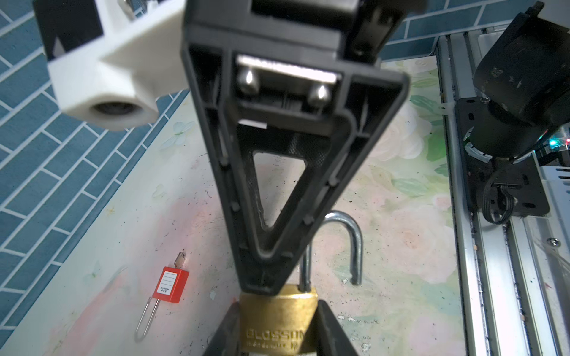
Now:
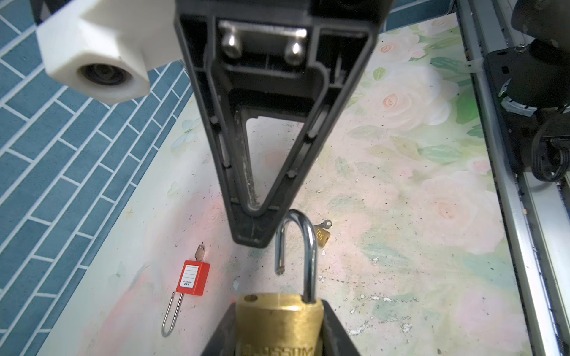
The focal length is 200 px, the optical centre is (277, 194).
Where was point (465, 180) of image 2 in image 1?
[428, 214]
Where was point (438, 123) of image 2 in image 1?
[411, 157]
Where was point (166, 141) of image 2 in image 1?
[155, 141]
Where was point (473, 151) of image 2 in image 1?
[438, 187]
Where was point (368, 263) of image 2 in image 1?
[338, 284]
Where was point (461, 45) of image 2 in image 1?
[438, 87]
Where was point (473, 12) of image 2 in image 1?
[450, 58]
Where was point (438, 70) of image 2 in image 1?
[415, 107]
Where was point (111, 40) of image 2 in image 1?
moved
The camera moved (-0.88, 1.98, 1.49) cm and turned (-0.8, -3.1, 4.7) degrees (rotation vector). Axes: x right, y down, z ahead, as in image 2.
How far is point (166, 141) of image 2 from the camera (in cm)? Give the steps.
Same point in image 1: (155, 141)
Lens distortion: small
Without the rotation = (155, 141) rotated by (0.8, 3.1, -4.7) degrees = (165, 149)
Shift in y = 149 - 141 = 8 px, too small to triangulate
Estimated depth ≈ 59.7 cm
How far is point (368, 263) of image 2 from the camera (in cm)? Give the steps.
Same point in image 1: (338, 284)
Lens distortion: small, but non-square pixels can throw off triangulation
Estimated depth ≈ 24.3 cm
